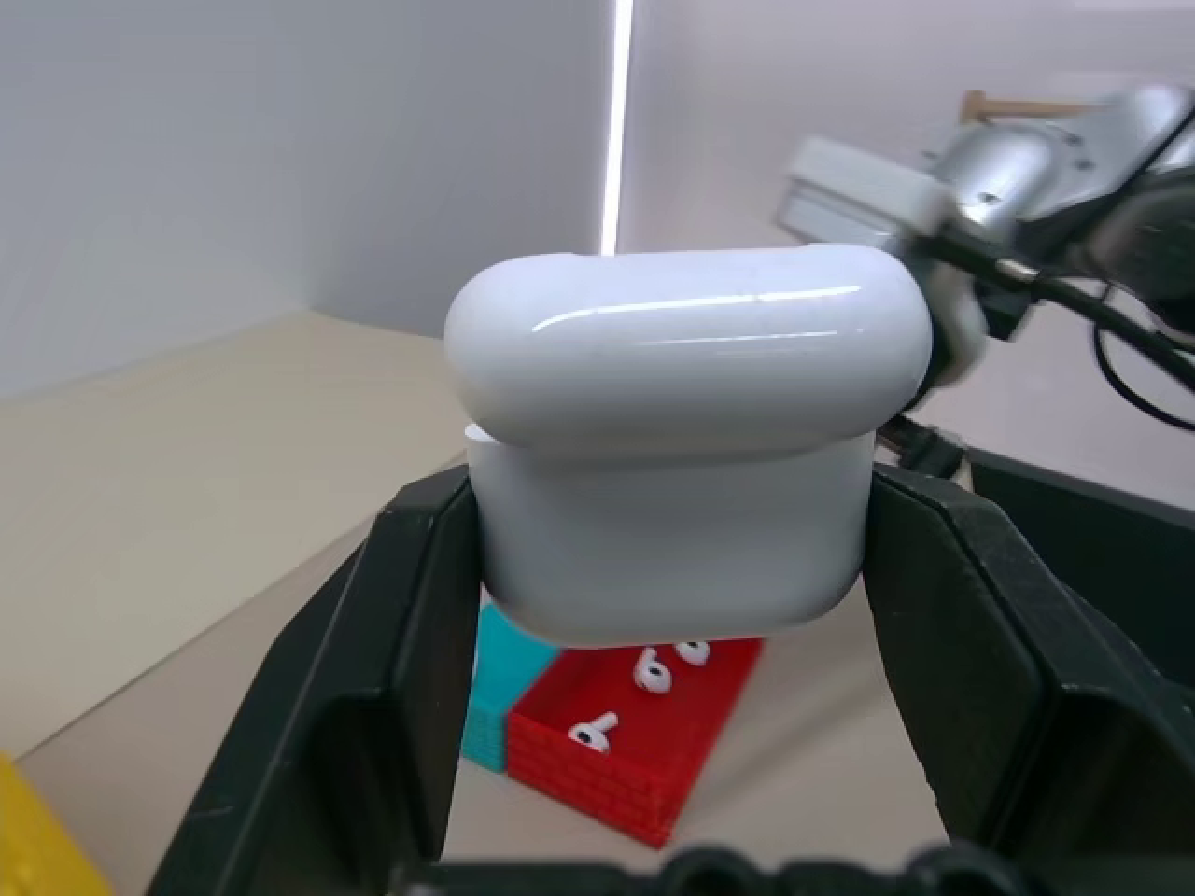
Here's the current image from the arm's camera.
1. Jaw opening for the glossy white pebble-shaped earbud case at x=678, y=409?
4.8 cm.
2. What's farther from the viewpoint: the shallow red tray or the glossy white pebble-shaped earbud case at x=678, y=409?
The shallow red tray.
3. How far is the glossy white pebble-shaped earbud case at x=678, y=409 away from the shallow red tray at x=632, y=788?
23.5 cm.
